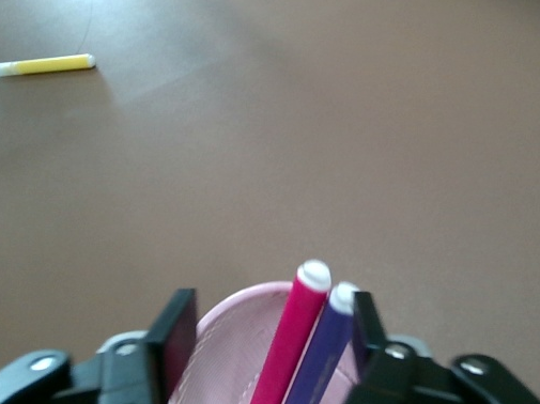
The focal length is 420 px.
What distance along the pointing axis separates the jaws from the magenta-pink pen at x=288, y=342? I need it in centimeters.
0.8 centimeters
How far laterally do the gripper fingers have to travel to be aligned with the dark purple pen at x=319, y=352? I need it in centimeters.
1.7 centimeters right
